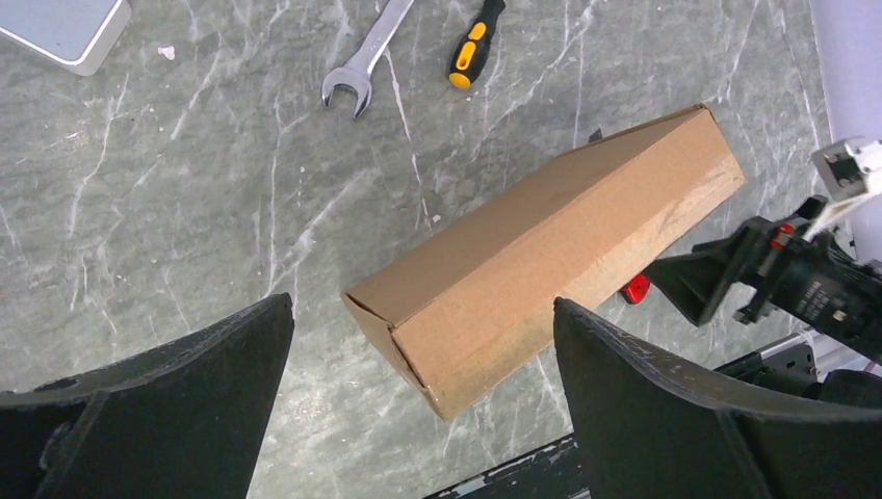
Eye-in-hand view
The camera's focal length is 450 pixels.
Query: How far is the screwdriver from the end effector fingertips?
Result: It measures 33.3 cm.
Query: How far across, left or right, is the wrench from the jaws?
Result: 7.5 cm left or so.
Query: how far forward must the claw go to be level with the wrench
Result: Roughly 28.8 cm ahead of the tips.
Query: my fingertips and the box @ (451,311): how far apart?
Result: About 9.0 cm straight-line.
